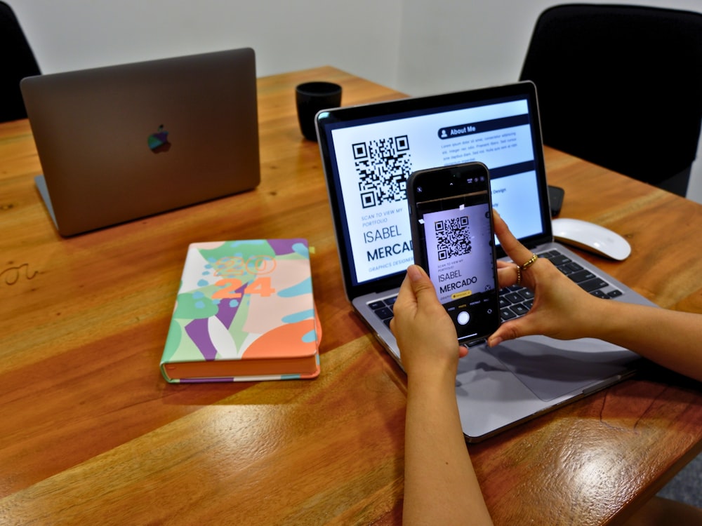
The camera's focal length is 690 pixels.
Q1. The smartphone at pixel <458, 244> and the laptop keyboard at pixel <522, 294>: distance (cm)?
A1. 12.3 cm.

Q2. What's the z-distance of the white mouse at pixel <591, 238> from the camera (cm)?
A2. 80.5 cm.

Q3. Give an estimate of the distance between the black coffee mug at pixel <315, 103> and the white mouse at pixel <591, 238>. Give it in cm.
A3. 43.8 cm.

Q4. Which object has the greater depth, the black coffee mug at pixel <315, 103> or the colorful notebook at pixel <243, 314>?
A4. The black coffee mug.

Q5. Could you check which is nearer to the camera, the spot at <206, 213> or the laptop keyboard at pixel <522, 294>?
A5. The laptop keyboard at pixel <522, 294>.

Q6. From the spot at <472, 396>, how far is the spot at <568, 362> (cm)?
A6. 10.6 cm.

